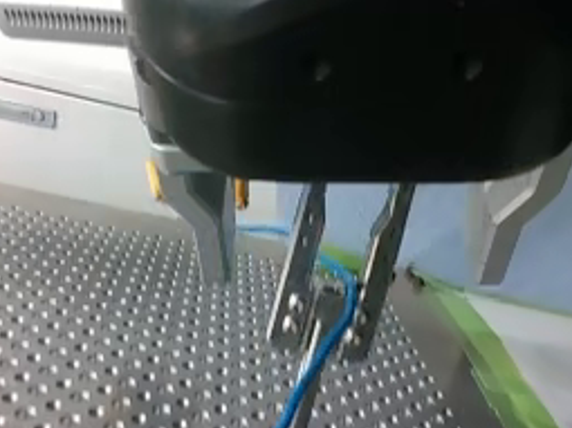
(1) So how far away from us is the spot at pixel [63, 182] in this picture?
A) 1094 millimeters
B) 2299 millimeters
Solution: A)
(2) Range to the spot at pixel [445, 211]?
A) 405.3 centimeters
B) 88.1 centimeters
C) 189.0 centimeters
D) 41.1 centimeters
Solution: B)
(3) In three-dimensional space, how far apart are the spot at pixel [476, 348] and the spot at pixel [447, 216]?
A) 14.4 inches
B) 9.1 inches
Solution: A)
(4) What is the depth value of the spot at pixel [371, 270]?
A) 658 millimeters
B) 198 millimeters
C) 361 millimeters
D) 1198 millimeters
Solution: B)
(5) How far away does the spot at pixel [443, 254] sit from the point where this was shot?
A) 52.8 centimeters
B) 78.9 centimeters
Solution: B)
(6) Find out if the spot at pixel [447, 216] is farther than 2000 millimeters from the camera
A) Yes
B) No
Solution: B)
